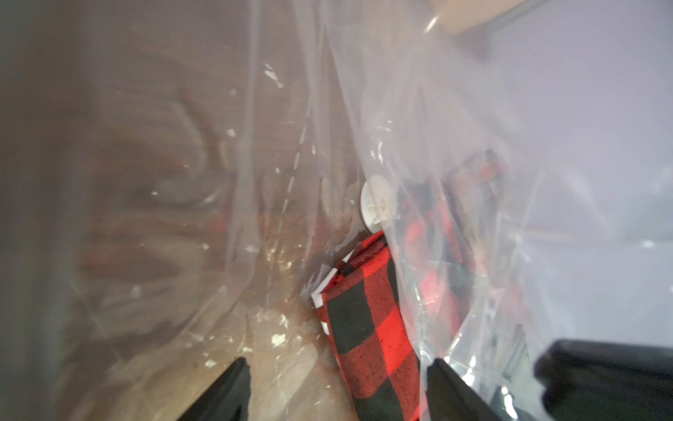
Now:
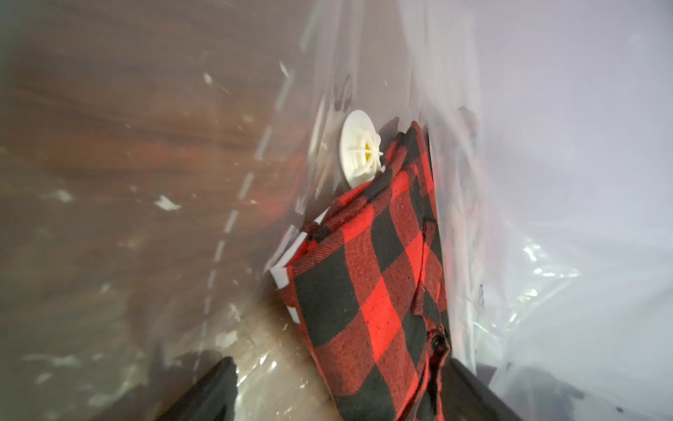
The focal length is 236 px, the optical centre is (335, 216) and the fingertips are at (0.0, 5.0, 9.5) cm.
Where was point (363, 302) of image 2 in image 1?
[378, 324]
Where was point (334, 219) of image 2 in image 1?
[357, 258]
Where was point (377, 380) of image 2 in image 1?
[389, 390]
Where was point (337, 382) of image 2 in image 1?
[355, 385]
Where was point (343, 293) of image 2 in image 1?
[362, 316]
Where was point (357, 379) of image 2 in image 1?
[371, 385]
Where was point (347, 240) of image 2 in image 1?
[366, 275]
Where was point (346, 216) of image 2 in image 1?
[366, 257]
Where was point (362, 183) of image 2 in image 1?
[380, 229]
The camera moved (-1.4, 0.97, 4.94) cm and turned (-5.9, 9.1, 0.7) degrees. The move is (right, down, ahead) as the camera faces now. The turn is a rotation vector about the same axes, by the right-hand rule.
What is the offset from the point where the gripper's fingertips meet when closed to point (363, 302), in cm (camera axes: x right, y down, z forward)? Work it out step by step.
In image 1: (378, 324)
Lens distortion: small
Corrected for the turn = (378, 324) rotated by (5.9, -9.1, -0.7) degrees = (340, 294)
Shift in x = 340 - 363 = -23 px
Pixels from centre = 340 - 335 = 5 px
Depth = (focal length * move right - pixels from centre * move ahead) / shift = (236 * (-1.4) - 5 * 4.94) / (-23) = (-330.4 - 24.7) / (-23) = -355.1 / (-23) = 15.4 cm
Right of the camera ~ 1.8 cm
Down from the camera ~ 5.3 cm
Offset = (right, down, depth) - fingertips = (1.8, 5.3, 15.4) - (0.0, 5.0, 9.5) = (1.8, 0.3, 5.9) cm
Between the fingers? no
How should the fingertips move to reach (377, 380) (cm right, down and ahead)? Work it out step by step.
In image 1: (389, 390)
Lens distortion: small
Corrected for the turn = (389, 390) rotated by (5.9, -9.1, -0.7) degrees = (350, 351)
Shift in y = 351 - 380 = -29 px
Pixels from centre = 351 - 216 = 135 px
Depth = (focal length * move down - pixels from centre * move ahead) / shift = (236 * 0.97 - 135 * 4.94) / (-29) = (228.92 - 666.9) / (-29) = -437.98 / (-29) = 15.1 cm
Right of the camera ~ 2.7 cm
Down from the camera ~ 9.8 cm
Offset = (right, down, depth) - fingertips = (2.7, 9.8, 15.1) - (0.0, 5.0, 9.5) = (2.7, 4.8, 5.6) cm
Between the fingers? no
